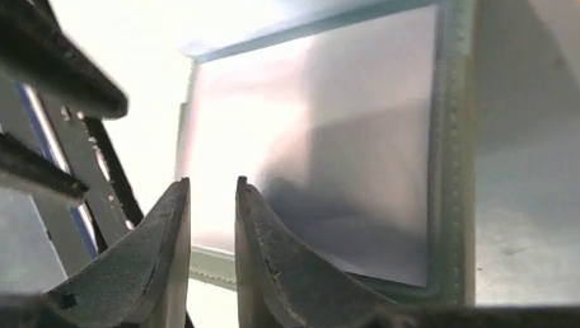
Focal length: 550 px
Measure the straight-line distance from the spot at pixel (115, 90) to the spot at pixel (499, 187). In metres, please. roughly 0.093 metres
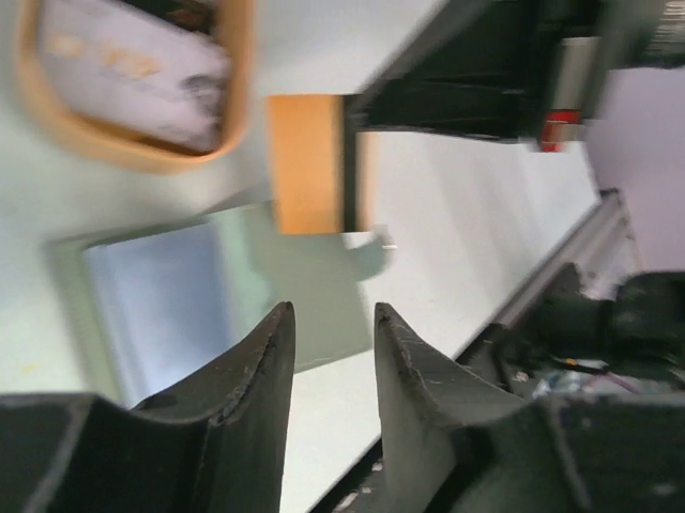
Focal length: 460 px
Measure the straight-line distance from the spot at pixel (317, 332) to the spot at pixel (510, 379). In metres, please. roughly 0.245 metres
